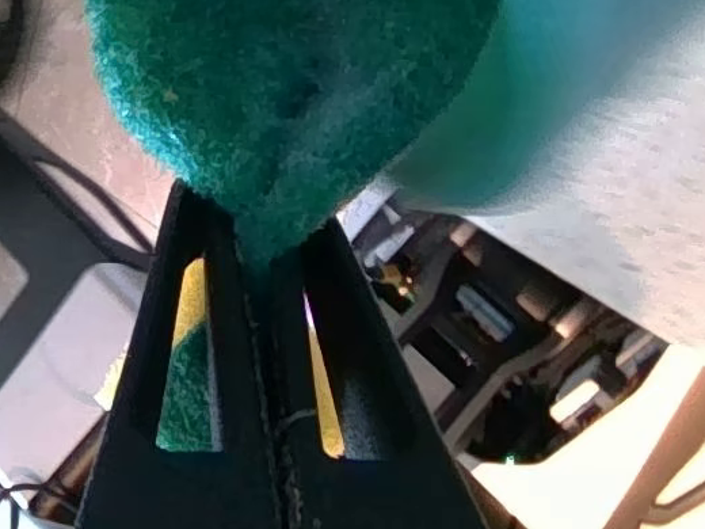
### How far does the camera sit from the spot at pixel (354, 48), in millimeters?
Around 103 mm.

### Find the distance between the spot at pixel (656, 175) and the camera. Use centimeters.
About 29.6 cm from the camera.

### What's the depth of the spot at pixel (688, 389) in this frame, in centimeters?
99.4 cm, roughly.

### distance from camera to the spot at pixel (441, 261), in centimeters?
Close to 108.1 cm.

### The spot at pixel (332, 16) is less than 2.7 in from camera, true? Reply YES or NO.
NO

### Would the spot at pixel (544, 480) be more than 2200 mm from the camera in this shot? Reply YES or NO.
NO

